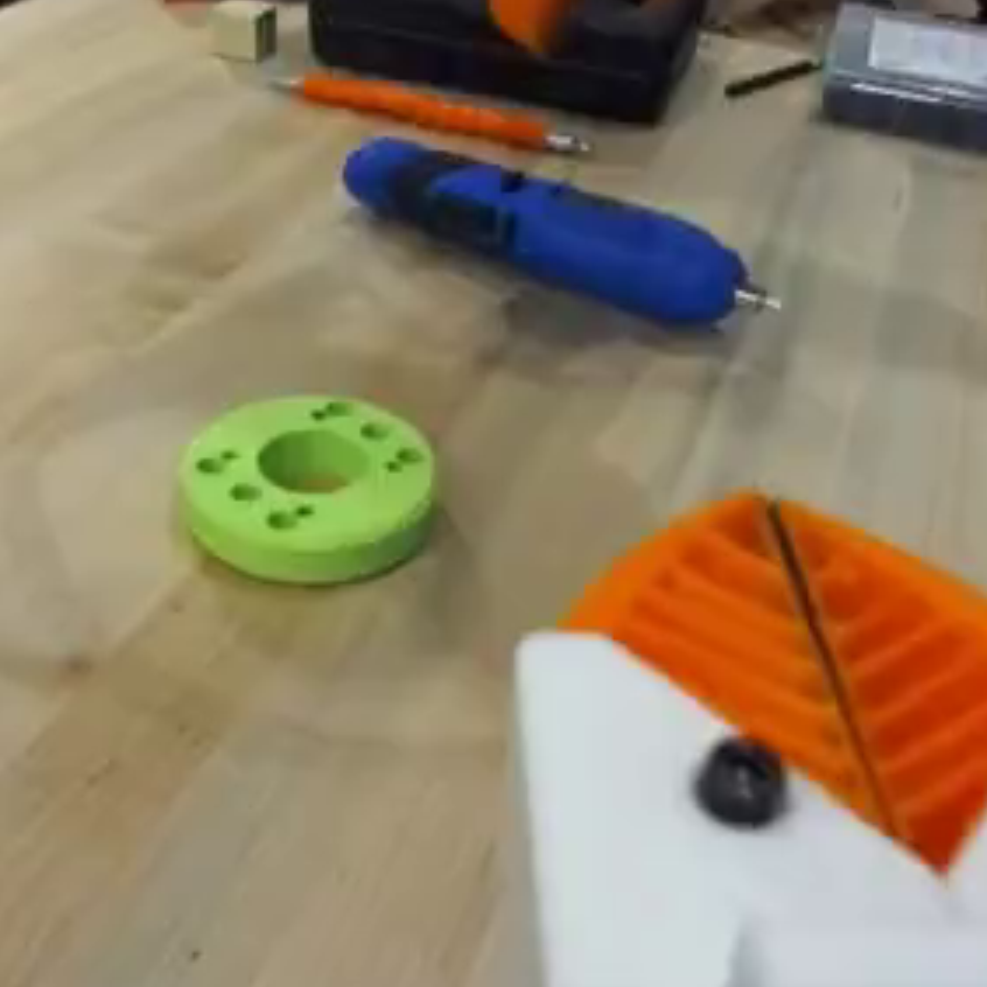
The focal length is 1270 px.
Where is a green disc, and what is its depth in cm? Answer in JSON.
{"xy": [306, 474], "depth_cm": 45.7}
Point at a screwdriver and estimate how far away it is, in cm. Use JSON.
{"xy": [624, 253], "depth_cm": 56.2}
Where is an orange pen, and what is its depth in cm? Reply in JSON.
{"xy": [376, 96], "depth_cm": 75.9}
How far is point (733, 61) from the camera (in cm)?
90.3
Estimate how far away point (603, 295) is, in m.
0.578
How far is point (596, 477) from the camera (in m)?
0.482
